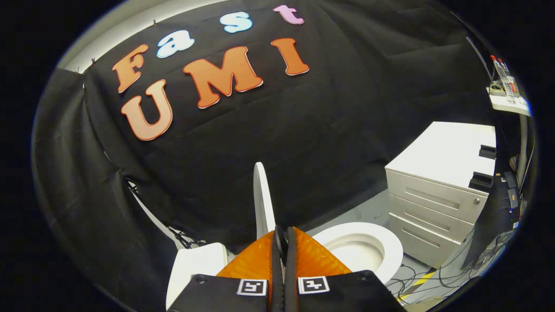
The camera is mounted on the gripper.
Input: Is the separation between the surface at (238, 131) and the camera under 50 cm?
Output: no
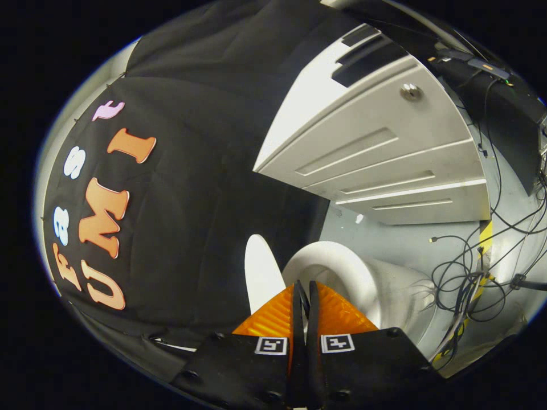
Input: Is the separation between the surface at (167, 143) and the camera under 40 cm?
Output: no
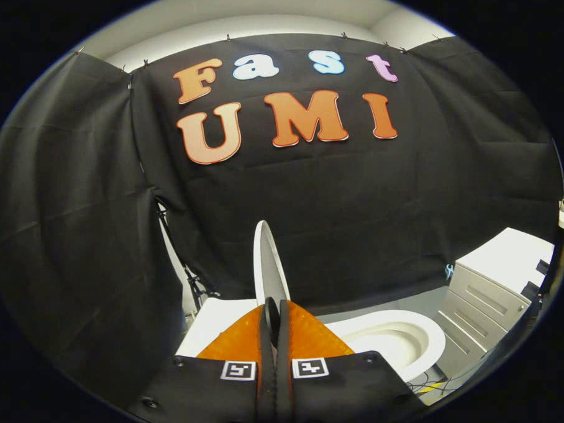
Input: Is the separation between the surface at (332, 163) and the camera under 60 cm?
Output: no
